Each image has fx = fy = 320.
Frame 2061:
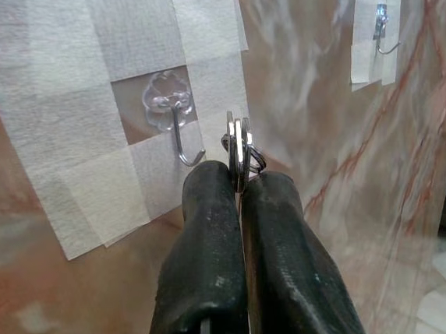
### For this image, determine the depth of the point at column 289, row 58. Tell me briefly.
16.4 centimeters or so.

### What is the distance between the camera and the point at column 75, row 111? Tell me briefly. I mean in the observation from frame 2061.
The camera is 9.6 centimeters from the point at column 75, row 111.

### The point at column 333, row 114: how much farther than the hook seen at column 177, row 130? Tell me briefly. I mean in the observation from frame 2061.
The point at column 333, row 114 sits 8.5 centimeters further back.

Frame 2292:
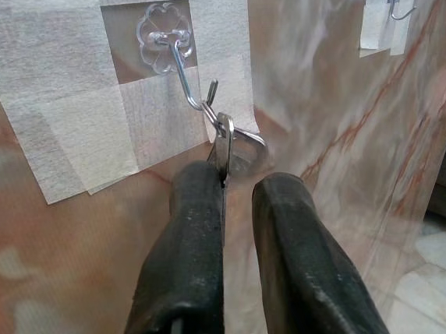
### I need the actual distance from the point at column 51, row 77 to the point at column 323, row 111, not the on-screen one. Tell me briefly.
15.6 centimeters

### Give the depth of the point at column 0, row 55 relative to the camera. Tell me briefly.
It's roughly 7.7 centimeters from the lens.

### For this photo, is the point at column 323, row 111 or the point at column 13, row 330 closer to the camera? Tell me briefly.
The point at column 13, row 330, I think.

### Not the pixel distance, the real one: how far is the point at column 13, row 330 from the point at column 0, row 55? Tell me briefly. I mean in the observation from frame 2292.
Approximately 8.5 centimeters.

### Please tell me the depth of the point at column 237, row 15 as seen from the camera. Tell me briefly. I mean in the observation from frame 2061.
Roughly 13.3 centimeters.

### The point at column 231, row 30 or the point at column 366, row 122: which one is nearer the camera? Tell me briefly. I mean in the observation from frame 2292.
Looks like the point at column 231, row 30.

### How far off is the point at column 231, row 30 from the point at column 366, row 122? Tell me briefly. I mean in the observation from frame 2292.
Approximately 16.8 centimeters.

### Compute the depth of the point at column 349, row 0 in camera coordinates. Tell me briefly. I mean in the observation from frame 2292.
That's 18.0 centimeters.

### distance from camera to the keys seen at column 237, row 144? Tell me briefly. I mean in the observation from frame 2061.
Roughly 10.6 centimeters.

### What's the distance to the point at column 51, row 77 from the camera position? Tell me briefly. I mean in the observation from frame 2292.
Maybe 8.7 centimeters.

